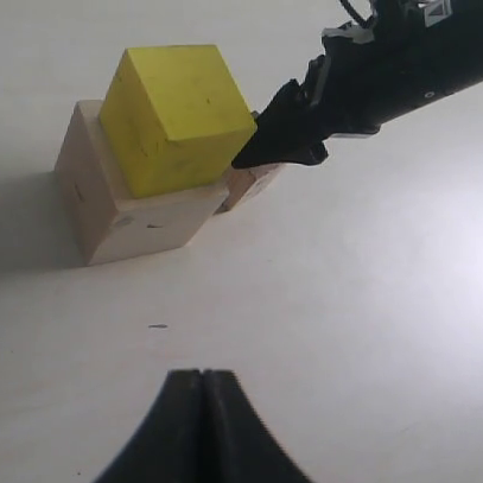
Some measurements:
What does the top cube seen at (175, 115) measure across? That'd be about 8.0 cm.
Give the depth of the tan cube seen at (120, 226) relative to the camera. That's 35.6 cm.
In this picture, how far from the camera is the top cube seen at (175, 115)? 30.0 cm.
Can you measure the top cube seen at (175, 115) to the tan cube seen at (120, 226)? Roughly 8.5 cm.
